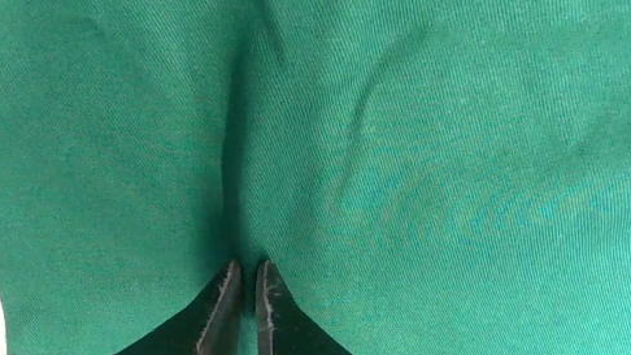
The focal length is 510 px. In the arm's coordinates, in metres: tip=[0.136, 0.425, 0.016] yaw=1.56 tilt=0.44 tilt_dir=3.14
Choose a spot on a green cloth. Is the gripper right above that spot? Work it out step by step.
Green cloth: pixel (412, 98)
Going straight down, the gripper lands at: (247, 272)
Gap right in the image ≈ 0.040 m
Gap up in the image ≈ 0.052 m
Image right, in the arm's axes = (cos(yaw), sin(yaw)) = (cos(1.56), sin(1.56)) = (0.011, 1.000)
Image up, in the arm's axes = (-sin(yaw), cos(yaw)) = (-1.000, 0.011)
Move = gap right * image right + gap up * image up = 0.040 * (0.011, 1.000) + 0.052 * (-1.000, 0.011) = (-0.052, 0.041) m
New position = tip + move = (0.136, 0.425) + (-0.052, 0.041) = (0.084, 0.466) m
Length of the move = sqrt((-0.052)^2 + 0.041^2) = 0.066 m
Lined up (within 0.02 m)? 0.066 >= 0.02, so no
